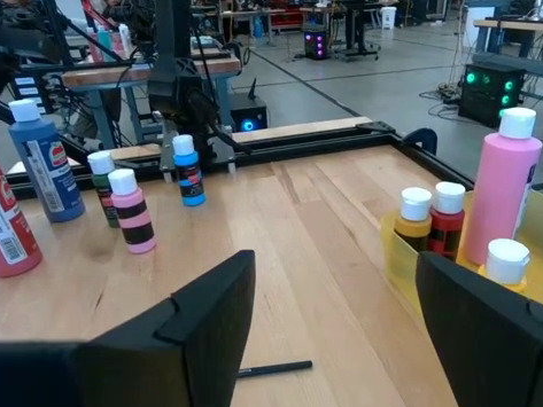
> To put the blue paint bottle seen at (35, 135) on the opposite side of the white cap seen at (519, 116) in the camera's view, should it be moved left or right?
right
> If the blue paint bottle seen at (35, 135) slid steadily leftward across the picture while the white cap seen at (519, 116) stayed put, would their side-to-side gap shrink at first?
no
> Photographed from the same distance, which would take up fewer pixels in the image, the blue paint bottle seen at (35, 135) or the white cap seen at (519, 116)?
the white cap
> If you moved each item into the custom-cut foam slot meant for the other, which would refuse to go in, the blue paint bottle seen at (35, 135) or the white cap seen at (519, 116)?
the blue paint bottle
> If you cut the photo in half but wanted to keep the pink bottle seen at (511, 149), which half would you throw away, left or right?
left
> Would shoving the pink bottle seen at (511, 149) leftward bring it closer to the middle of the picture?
yes
